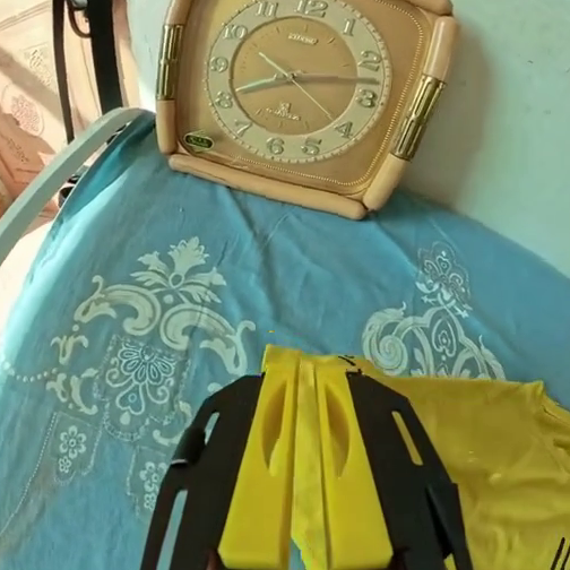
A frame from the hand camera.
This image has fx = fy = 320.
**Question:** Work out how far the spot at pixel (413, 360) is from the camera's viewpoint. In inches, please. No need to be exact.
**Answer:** 21 in

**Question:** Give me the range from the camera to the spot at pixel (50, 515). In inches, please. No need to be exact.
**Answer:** 13 in

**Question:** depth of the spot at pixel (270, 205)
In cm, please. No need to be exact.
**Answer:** 69 cm

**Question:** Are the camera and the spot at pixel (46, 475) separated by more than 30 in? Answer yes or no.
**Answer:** No

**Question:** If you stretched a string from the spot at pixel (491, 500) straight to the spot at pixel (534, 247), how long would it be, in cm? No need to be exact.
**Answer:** 70 cm

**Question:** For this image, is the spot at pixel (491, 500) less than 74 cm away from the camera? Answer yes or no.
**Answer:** Yes

